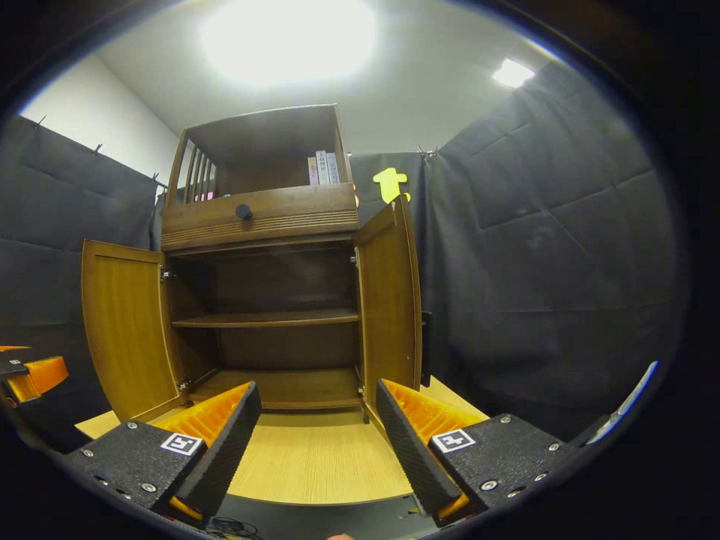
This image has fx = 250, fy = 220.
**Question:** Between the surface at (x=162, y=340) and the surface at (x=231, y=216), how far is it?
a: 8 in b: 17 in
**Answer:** b

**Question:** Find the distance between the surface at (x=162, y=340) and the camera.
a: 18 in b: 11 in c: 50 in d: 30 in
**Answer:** a

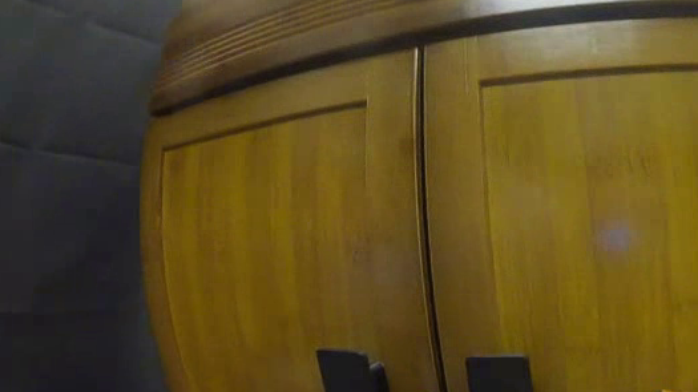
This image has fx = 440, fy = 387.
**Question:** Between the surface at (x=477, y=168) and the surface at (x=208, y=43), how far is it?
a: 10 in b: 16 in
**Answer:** a

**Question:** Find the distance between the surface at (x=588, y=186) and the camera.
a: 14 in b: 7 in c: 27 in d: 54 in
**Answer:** b

